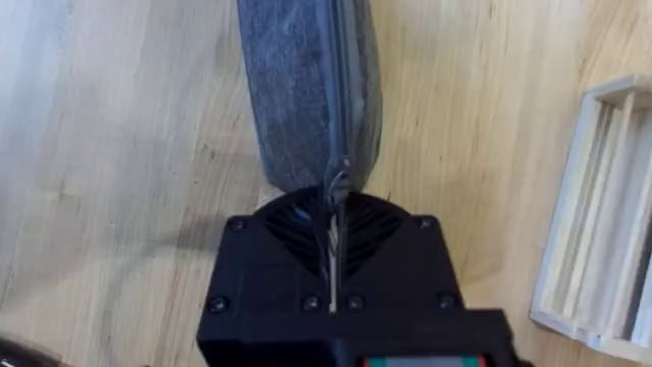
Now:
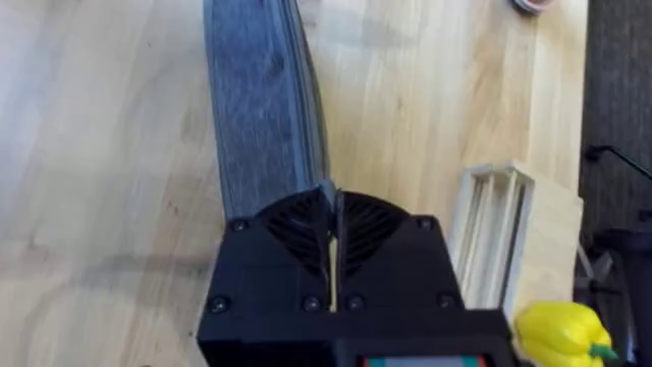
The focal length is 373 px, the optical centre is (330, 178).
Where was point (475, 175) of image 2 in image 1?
[600, 99]
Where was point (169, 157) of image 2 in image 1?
[201, 92]
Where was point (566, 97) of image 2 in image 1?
out of view
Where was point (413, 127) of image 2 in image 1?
[509, 39]
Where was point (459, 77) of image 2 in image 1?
out of view
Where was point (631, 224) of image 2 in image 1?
out of view
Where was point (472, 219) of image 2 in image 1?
[596, 158]
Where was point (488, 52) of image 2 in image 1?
out of view
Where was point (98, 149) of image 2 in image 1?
[122, 86]
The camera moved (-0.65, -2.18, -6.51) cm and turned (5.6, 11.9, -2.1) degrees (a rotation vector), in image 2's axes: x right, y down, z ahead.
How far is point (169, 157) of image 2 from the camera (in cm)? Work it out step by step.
In image 1: (201, 92)
Lens distortion: small
With the camera's turn undone = (201, 92) rotated by (-5.6, -11.9, 2.1) degrees = (113, 117)
Shift in x = 113 − 169 = -56 px
Pixels from centre = 113 − 330 = -217 px
Depth = (focal length × move right − pixels from centre × move ahead) / shift = (373 × (-0.65) − (-217) × (-6.51)) / (-56) = (-242.45 − 1412.67) / (-56) = -1655.12 / (-56) = 29.6 cm
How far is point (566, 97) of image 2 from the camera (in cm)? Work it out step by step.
In image 1: out of view, so can't triangulate
Estimated depth ≈ 47.1 cm
